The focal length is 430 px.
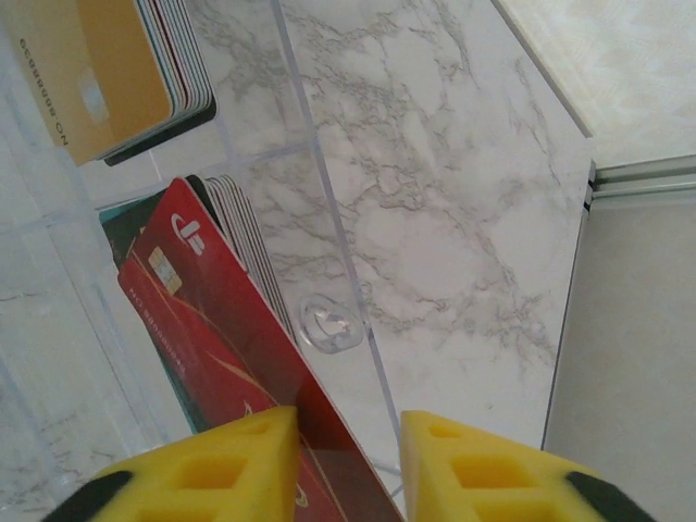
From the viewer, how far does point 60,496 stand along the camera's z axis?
151 mm

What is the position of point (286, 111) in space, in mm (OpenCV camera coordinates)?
(-30, -75, 210)

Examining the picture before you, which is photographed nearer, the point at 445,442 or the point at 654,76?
the point at 445,442

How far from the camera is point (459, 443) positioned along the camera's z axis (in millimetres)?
73

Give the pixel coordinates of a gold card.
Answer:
(97, 76)

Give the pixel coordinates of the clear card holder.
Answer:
(326, 219)

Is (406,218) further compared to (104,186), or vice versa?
(406,218)

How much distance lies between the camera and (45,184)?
0.482ft

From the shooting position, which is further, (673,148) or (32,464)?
(673,148)

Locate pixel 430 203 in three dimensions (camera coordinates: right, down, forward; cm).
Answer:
(5.4, -4.0, 28.3)

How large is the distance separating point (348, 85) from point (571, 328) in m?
0.412

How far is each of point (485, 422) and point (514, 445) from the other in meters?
0.287

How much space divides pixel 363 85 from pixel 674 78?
0.298 m

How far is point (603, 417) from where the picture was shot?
448mm

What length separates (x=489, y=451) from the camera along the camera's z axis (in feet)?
0.232

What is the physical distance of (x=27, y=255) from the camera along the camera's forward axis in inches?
5.67

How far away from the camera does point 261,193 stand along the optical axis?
20.2 centimetres

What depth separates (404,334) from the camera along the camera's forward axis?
268 mm

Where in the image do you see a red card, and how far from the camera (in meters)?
(207, 326), 0.100 meters

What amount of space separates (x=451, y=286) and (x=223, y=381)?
0.222m
